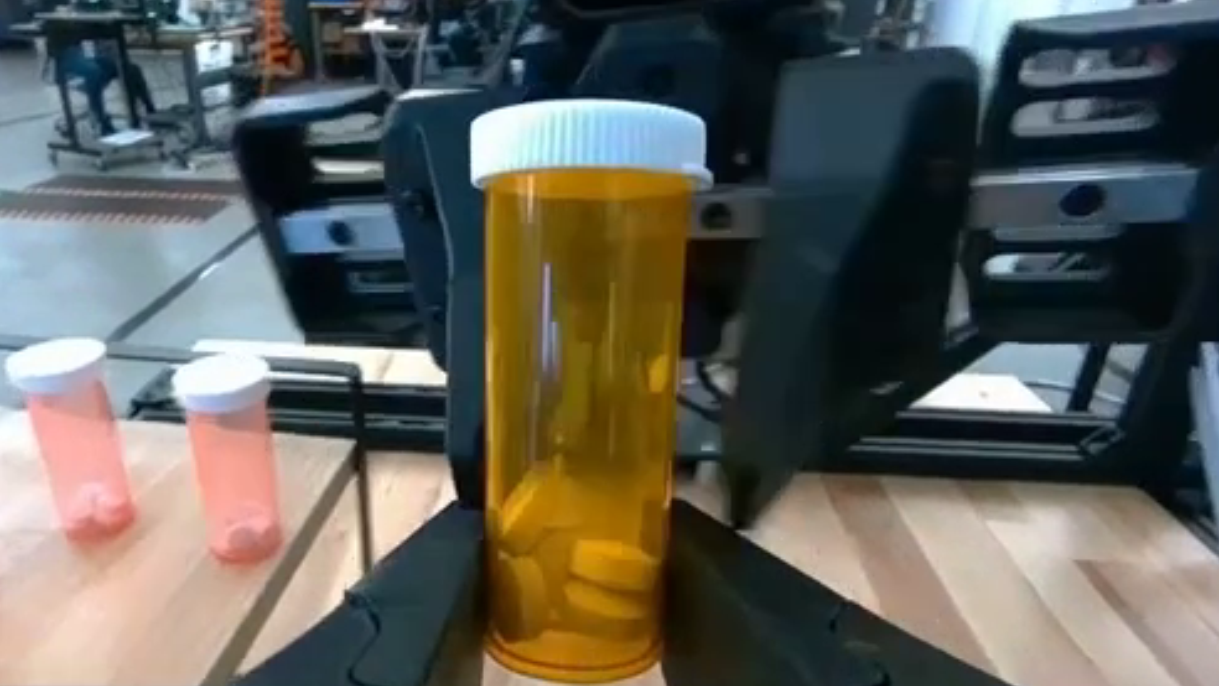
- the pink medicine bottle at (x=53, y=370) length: 7 centimetres
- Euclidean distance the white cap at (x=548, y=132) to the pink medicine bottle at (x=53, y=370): 22 centimetres
